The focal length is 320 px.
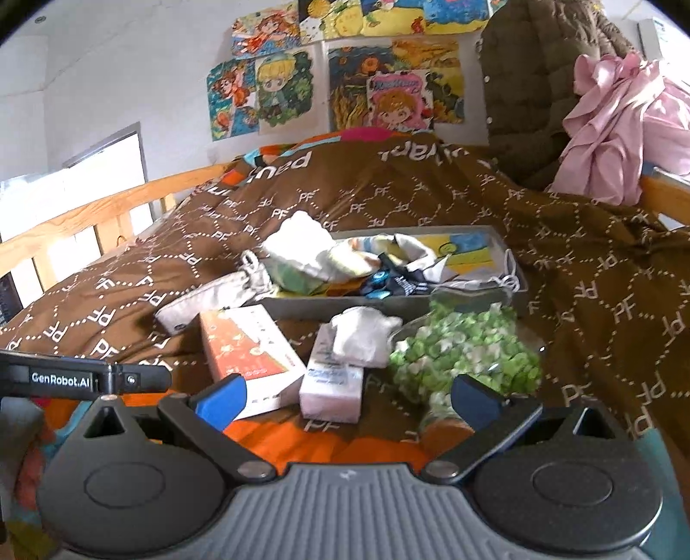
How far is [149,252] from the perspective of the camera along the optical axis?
19.46 inches

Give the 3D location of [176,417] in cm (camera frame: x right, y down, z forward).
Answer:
(-4.5, 3.1, 7.1)

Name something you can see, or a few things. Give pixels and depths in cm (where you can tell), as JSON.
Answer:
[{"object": "white crumpled cloth", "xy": [365, 334], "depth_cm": 31.3}, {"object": "brown quilt", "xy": [130, 297], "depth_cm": 36.3}, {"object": "small tissue pack", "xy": [330, 379], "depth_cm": 27.3}, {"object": "grey tray", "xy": [337, 306]}, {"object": "pale pouch", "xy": [207, 302], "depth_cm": 33.4}]

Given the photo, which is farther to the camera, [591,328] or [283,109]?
[283,109]

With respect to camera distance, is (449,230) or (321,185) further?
(321,185)

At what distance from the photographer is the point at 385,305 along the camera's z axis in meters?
0.358

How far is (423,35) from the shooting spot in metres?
0.887

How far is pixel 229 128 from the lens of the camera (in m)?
1.196

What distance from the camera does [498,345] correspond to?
0.802ft

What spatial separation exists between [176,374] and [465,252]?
1.521 feet

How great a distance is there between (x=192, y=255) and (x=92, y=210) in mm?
317

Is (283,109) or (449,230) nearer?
(449,230)

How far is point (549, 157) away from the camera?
61.3cm

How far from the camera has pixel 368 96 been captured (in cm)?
104.8

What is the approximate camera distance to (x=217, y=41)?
0.994m

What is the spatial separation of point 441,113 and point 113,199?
111.8 centimetres

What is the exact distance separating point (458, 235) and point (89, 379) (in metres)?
0.559

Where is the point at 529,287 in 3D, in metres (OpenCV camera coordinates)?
(0.235, -0.015, 0.370)
